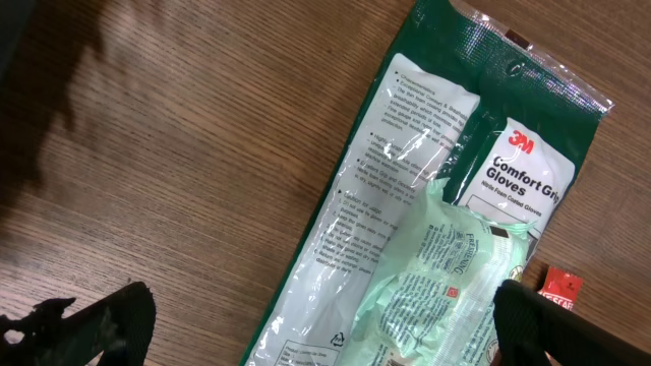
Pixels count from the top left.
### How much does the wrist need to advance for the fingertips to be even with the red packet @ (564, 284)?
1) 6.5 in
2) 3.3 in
2

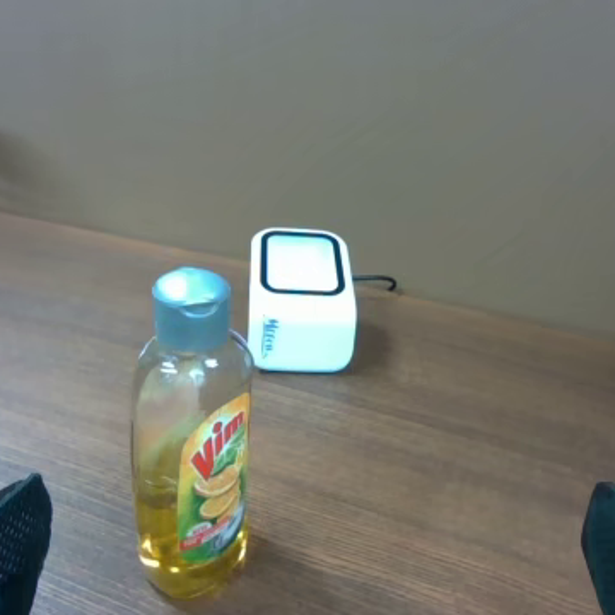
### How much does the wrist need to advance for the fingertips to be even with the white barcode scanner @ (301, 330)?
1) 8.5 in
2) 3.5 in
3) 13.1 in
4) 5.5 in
3

